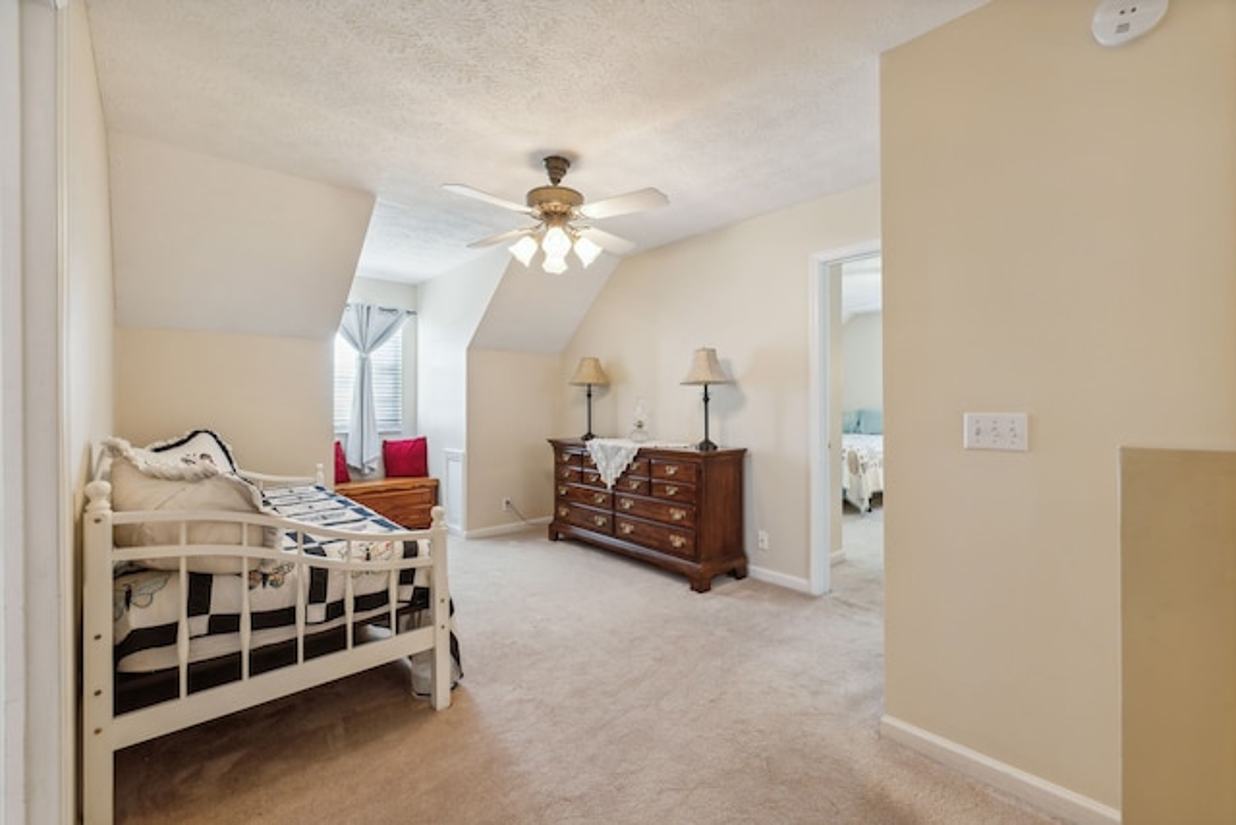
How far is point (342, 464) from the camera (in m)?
4.473
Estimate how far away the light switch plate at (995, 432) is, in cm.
163.4
